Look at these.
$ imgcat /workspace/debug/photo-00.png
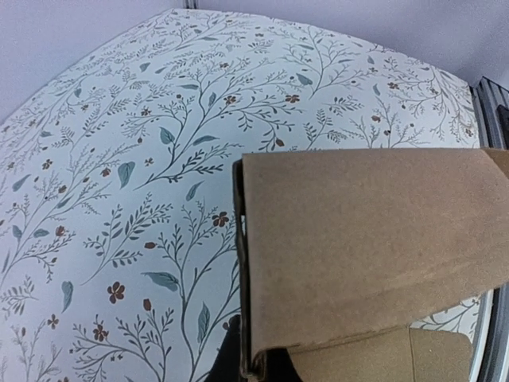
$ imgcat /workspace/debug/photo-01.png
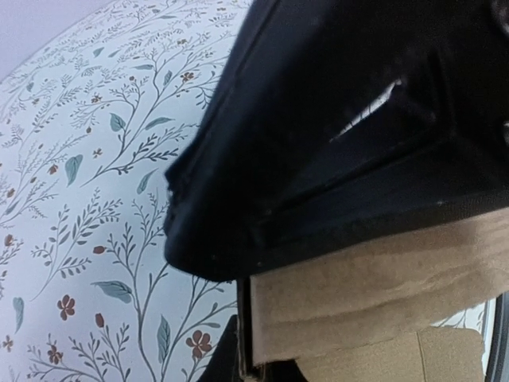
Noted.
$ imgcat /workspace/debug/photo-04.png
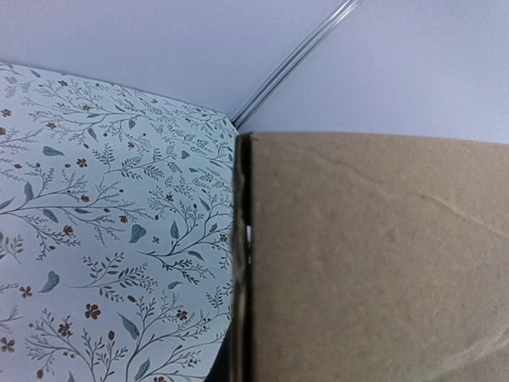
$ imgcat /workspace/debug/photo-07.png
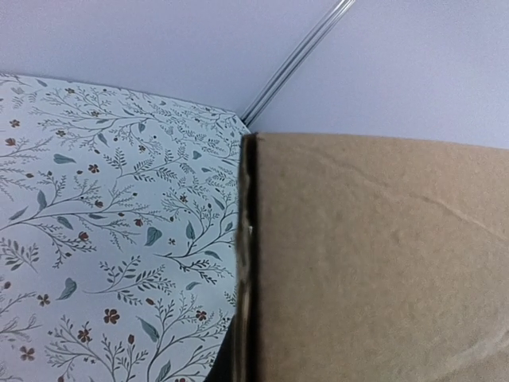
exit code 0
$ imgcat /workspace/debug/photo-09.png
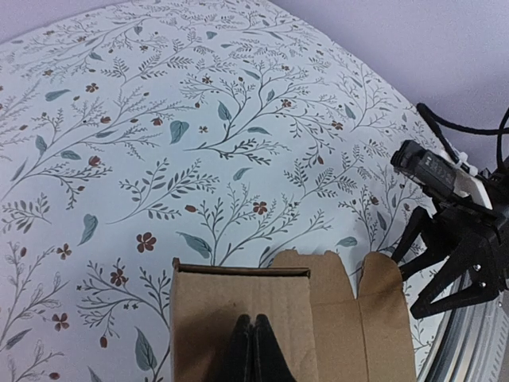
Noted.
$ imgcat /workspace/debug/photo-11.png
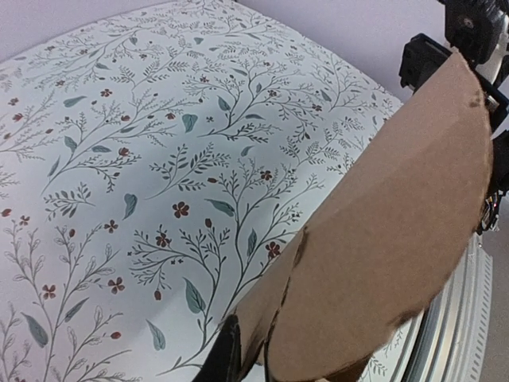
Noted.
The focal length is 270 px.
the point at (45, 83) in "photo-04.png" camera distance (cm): 34.7
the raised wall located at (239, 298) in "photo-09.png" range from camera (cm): 10.2
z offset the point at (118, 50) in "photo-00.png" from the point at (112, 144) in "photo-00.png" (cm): 16.1
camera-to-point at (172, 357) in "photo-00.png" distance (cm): 15.7
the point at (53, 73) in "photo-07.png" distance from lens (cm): 37.8
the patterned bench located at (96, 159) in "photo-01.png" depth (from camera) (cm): 21.0
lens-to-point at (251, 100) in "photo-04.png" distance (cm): 81.0
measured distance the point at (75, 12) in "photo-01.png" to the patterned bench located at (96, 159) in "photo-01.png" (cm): 45.6
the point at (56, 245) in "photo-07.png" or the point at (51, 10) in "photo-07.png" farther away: point at (51, 10) in "photo-07.png"
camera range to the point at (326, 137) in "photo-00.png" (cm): 27.5
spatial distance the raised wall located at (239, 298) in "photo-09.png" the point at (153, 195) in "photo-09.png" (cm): 14.9
